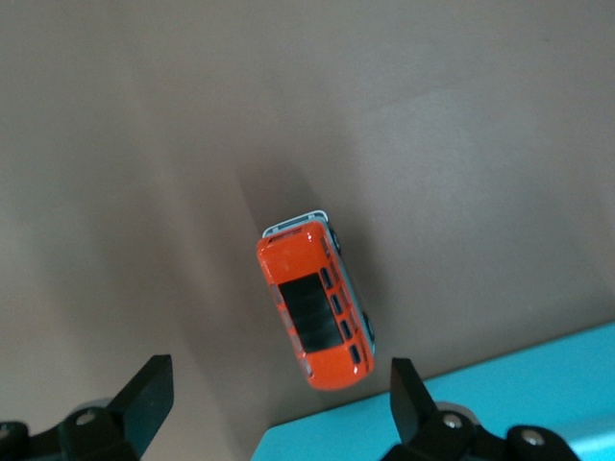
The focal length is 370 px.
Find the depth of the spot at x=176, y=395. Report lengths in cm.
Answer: 32.1 centimetres
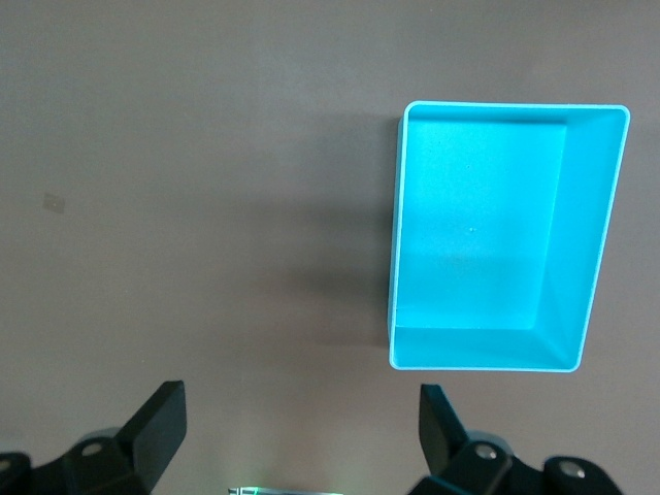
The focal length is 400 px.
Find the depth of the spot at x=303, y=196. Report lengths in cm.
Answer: 55.2 centimetres
